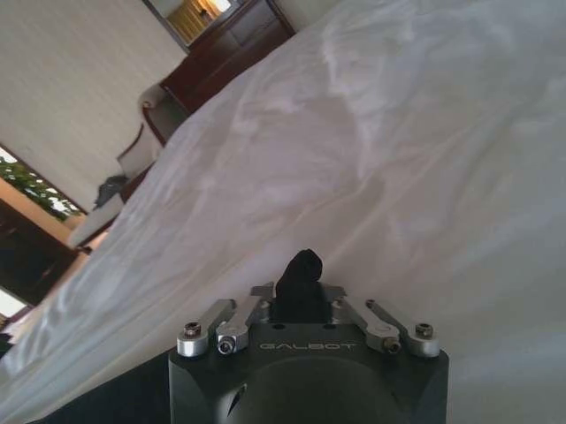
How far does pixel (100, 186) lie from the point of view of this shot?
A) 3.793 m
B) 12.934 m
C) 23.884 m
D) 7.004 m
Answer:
A
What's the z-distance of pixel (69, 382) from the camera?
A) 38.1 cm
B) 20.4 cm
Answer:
A
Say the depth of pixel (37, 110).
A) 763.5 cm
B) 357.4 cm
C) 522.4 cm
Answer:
B
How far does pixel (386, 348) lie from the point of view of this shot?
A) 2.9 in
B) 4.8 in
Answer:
B
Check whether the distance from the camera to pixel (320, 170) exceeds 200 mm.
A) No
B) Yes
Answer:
B
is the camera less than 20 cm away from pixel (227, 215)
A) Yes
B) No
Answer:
B
